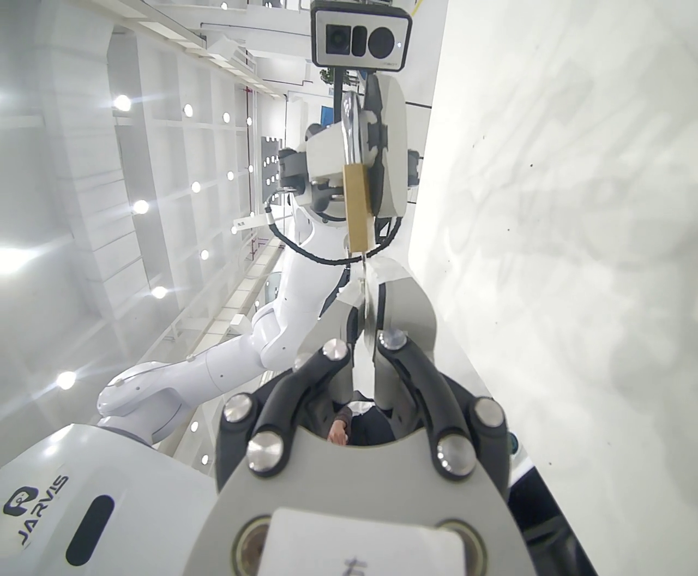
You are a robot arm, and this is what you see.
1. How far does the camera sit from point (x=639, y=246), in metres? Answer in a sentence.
Measured from the camera, point (x=639, y=246) is 0.140 m away.
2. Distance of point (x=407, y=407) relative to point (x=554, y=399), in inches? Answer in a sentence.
Measured point to point, point (x=554, y=399) and point (x=407, y=407) are 7.3 in apart.
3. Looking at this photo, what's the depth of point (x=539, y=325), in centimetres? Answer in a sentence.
Along the camera's viewing axis, point (x=539, y=325) is 21.2 cm out.
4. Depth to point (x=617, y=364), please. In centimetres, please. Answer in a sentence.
Point (x=617, y=364) lies at roughly 14.8 cm from the camera.
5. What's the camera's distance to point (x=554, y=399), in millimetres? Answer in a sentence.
The z-distance from the camera to point (x=554, y=399) is 191 mm.
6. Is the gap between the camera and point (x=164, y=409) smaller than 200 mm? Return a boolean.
False
